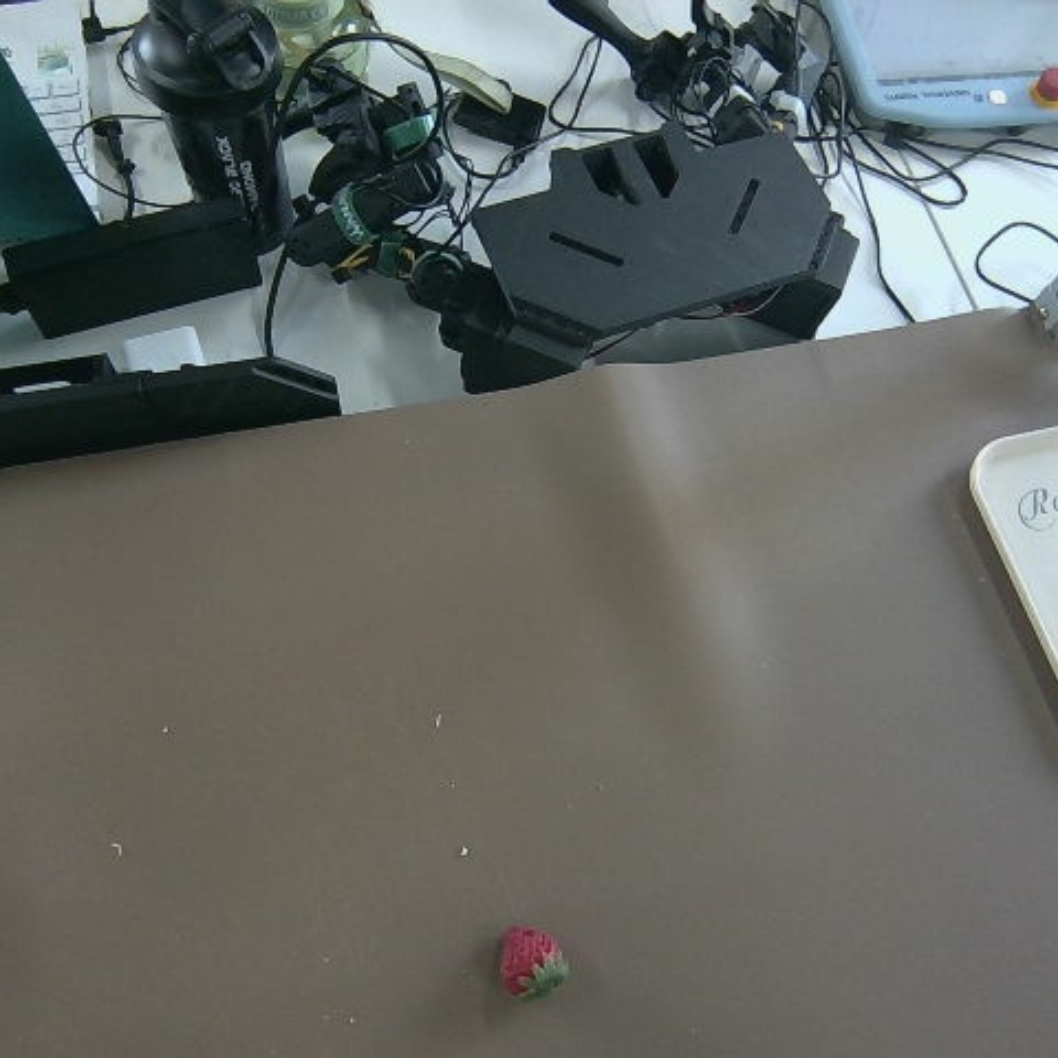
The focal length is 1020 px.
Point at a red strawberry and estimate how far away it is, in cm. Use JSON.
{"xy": [534, 968], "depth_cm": 49.6}
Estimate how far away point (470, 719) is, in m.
0.572
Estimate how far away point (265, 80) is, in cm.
67.2
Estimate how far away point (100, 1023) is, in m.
0.495
